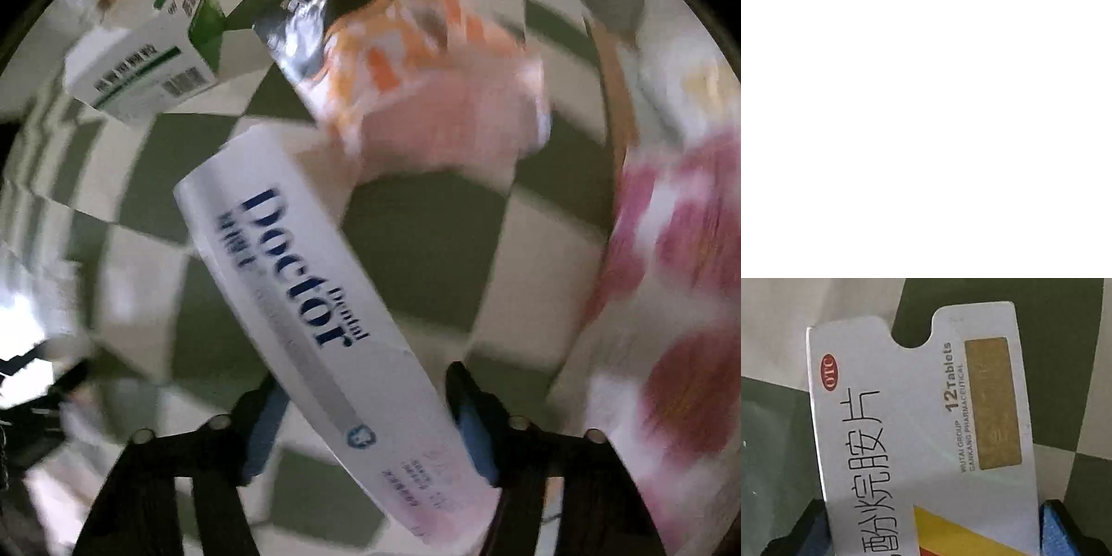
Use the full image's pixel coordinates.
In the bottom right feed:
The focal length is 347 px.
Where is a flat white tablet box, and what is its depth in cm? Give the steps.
Location: (925, 479)
Edge pixels: (827, 510), (1036, 483)
Span in the image = sqrt((1036 - 827)^2 + (510 - 483)^2) = 211 px
Physical span ≈ 6.8 cm
Depth = focal length * physical span / span in the image = 347 * 6.8 / 211 = 11.2 cm
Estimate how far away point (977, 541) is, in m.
0.104
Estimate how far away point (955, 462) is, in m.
0.105
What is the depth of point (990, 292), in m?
0.134
